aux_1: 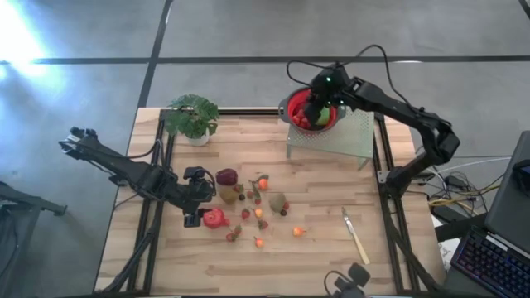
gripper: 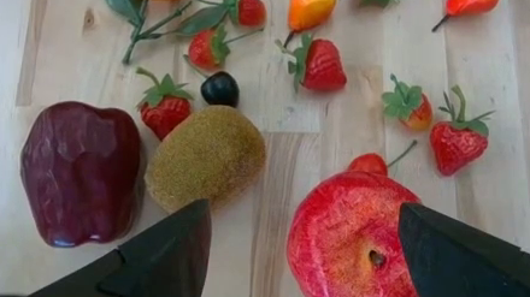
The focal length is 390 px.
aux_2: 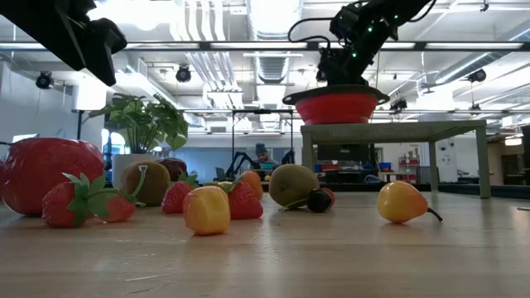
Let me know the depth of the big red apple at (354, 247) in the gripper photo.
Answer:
7 inches
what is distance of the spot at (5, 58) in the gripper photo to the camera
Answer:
11 inches
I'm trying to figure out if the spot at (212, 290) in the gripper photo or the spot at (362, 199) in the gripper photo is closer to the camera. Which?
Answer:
The spot at (362, 199) in the gripper photo
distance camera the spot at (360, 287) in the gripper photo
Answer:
7 inches
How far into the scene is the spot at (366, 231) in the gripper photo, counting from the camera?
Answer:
7 inches
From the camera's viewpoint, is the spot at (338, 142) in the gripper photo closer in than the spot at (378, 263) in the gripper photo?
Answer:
No
